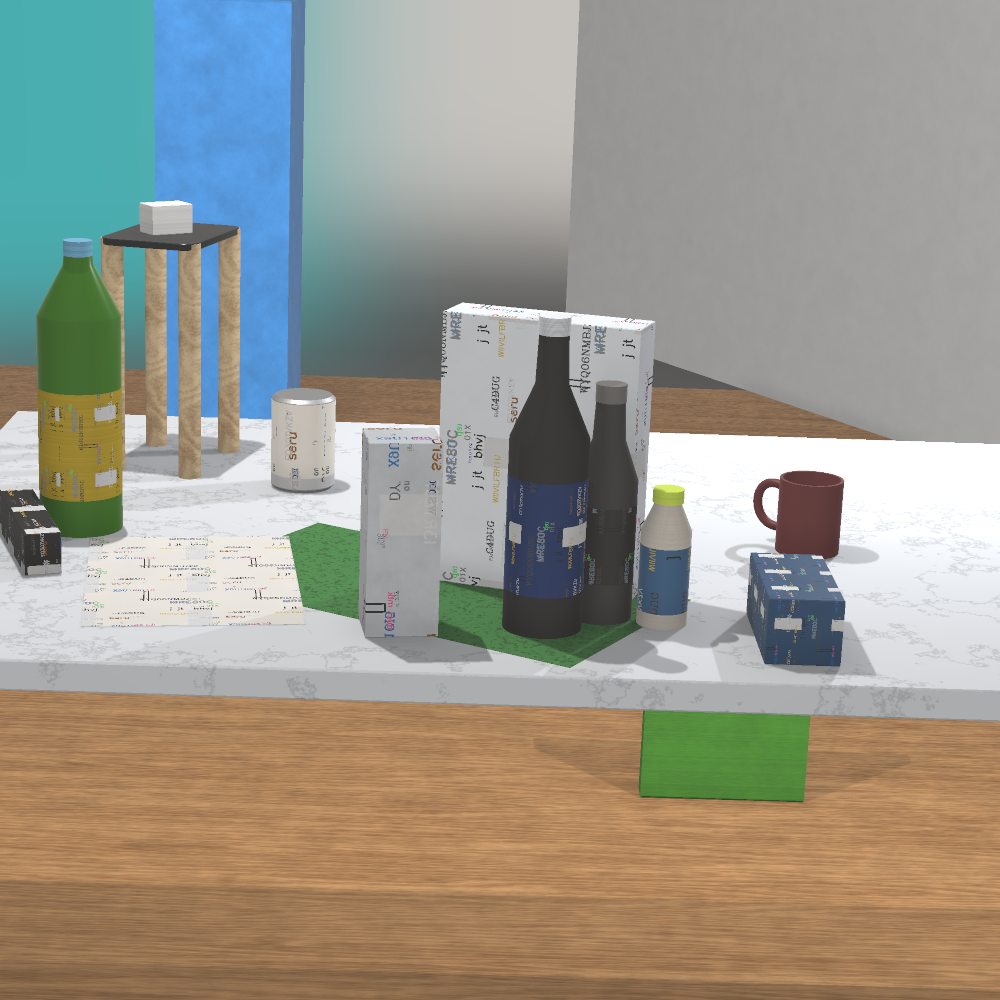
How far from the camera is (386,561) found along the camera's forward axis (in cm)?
202.1

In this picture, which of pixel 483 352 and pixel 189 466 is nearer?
pixel 483 352

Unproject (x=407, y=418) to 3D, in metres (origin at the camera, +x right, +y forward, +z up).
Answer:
(-0.263, 6.218, 0.232)

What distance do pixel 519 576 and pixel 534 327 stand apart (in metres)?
0.251

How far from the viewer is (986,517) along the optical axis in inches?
99.82

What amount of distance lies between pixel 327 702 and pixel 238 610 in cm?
190.8

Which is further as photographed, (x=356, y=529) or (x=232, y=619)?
(x=356, y=529)

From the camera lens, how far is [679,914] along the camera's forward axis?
319.8 cm

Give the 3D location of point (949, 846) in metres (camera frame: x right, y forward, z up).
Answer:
(0.714, 3.469, -0.550)

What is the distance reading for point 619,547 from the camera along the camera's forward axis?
6.830 feet

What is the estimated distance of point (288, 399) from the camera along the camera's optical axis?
2.502m

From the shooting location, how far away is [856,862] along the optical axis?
339.7cm

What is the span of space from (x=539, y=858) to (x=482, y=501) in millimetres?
1311

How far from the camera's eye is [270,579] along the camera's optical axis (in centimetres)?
220.1

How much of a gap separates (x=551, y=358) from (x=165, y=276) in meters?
0.816

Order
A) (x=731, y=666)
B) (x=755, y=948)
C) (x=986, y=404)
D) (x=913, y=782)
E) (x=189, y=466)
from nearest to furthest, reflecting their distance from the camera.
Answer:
(x=731, y=666), (x=189, y=466), (x=755, y=948), (x=913, y=782), (x=986, y=404)

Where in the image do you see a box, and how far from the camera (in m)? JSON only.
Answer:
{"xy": [30, 531], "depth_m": 2.184}

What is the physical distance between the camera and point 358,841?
3.405 m
